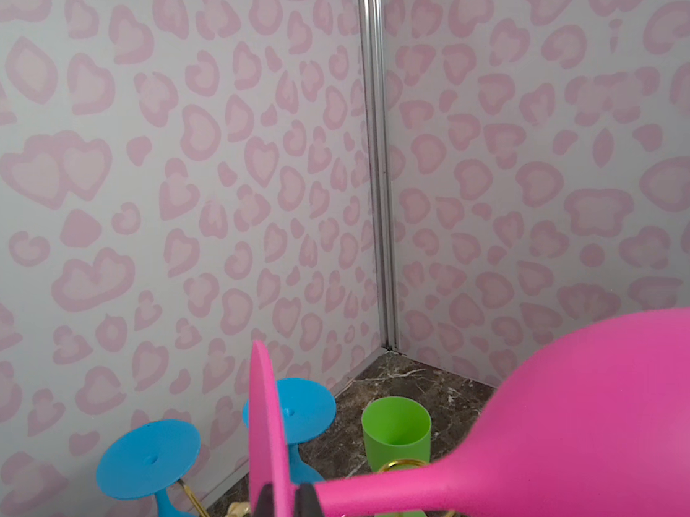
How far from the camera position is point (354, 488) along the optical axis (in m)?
0.106

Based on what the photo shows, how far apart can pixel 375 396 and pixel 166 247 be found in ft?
1.608

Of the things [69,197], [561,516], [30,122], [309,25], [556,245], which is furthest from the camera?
[556,245]

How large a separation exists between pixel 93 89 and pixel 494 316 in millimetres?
788

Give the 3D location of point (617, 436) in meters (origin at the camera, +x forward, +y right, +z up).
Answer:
(0.100, 0.059, -0.037)

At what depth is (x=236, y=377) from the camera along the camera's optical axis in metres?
0.677

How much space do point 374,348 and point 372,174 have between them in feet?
1.256

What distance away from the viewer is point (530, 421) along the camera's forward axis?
110mm

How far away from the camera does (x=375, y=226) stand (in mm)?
943

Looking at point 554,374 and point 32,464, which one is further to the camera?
point 32,464

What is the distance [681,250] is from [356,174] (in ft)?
1.723

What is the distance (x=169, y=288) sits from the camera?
1.848ft

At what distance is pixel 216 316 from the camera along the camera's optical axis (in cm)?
63.2

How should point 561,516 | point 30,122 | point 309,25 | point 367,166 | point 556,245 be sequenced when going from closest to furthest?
1. point 561,516
2. point 30,122
3. point 309,25
4. point 556,245
5. point 367,166

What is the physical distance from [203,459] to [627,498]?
666 mm

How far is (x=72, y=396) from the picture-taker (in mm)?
468

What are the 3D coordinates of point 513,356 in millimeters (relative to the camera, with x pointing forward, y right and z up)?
(887, 328, -185)

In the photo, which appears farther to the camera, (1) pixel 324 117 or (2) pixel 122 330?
(1) pixel 324 117

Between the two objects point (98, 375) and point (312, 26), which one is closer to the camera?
point (98, 375)

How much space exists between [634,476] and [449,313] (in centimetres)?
86.1

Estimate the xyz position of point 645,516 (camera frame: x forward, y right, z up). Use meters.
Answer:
(0.095, 0.061, -0.050)

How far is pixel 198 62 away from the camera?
569 millimetres

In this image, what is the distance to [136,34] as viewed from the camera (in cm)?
49.7
